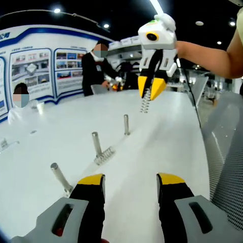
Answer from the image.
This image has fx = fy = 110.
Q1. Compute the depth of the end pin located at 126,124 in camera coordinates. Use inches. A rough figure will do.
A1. 11 inches.

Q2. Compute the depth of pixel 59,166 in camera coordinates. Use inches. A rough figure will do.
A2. 7 inches.

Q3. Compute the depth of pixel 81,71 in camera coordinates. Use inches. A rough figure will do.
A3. 92 inches.

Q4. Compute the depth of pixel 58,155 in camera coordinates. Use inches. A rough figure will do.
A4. 9 inches.

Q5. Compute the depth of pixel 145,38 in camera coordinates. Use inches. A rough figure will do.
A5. 7 inches.

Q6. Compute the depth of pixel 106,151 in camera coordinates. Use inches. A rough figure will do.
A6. 9 inches.

